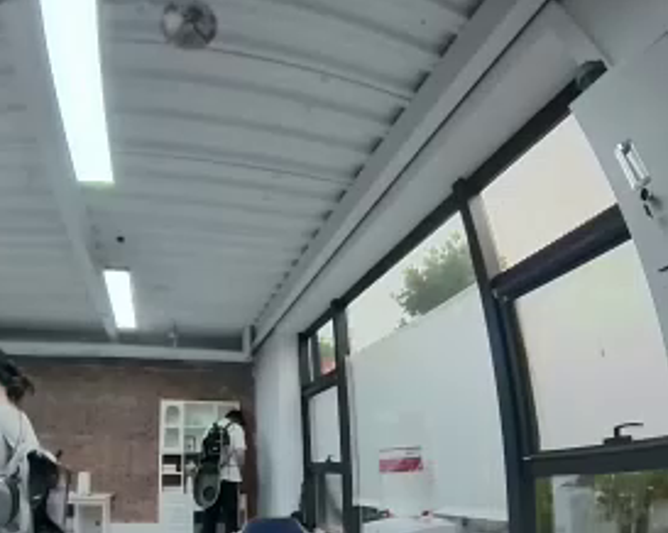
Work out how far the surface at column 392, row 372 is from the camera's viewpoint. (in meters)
2.72 metres

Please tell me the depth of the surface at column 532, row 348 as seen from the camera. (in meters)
1.72 metres

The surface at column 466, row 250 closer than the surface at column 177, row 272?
yes

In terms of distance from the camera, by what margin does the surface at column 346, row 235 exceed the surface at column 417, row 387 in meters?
0.47 metres

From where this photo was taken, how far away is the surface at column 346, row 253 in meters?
2.95 metres

